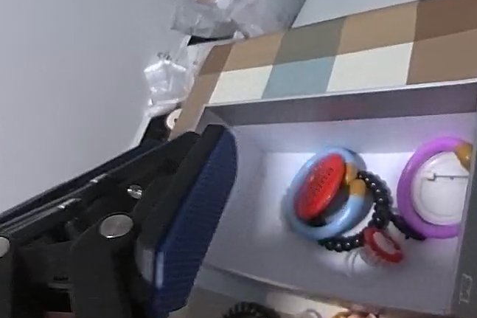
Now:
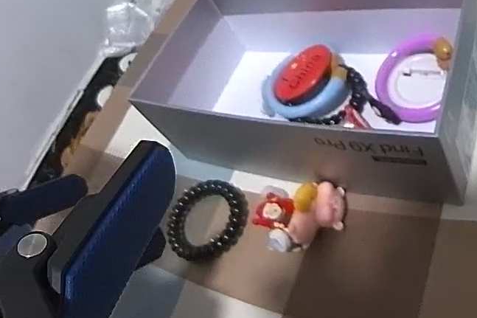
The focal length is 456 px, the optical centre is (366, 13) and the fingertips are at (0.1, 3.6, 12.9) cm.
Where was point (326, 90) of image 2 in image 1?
[346, 207]
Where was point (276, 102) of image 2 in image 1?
[298, 221]
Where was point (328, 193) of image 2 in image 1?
out of view
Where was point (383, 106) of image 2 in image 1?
[406, 223]
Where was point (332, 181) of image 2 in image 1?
[360, 312]
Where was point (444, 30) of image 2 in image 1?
[463, 133]
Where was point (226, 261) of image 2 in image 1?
out of view
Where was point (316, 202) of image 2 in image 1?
out of view
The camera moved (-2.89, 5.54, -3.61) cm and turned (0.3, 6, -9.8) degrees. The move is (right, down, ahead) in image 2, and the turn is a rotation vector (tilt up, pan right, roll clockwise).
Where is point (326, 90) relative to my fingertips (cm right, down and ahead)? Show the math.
In image 1: (346, 207)
Lens distortion: too large to triangulate
Depth ≈ 25.5 cm
Right of the camera = (x − centre x) × depth / focal length = (326 − 366) × 25.5 / 456 = -2.2 cm
Down from the camera = (y − centre y) × depth / focal length = (90 − 13) × 25.5 / 456 = 4.3 cm
From the fingertips = (right, down, depth) − fingertips = (-2.2, 4.3, 25.5) − (0.1, 3.6, 12.9) = (-2.3, 0.7, 12.6) cm
Is that point where the fingertips would close? no
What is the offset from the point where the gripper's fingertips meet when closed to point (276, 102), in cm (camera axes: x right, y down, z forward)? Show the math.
In image 1: (298, 221)
Lens distortion: too large to triangulate
Depth ≈ 26.5 cm
Right of the camera ≈ -5.4 cm
Down from the camera ≈ 5.3 cm
From the fingertips = (right, down, depth) − fingertips = (-5.4, 5.3, 26.5) − (0.1, 3.6, 12.9) = (-5.5, 1.7, 13.6) cm
Is that point where the fingertips would close? no
